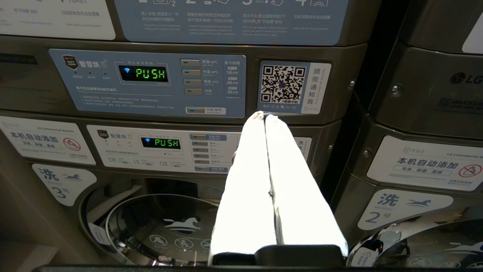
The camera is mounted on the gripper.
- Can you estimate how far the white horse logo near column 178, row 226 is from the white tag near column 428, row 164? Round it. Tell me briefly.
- About 0.58 m, straight-line.
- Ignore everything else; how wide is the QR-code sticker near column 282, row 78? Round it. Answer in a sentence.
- That'd be about 0.06 m.
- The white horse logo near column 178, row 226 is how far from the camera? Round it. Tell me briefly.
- About 0.66 m from the camera.
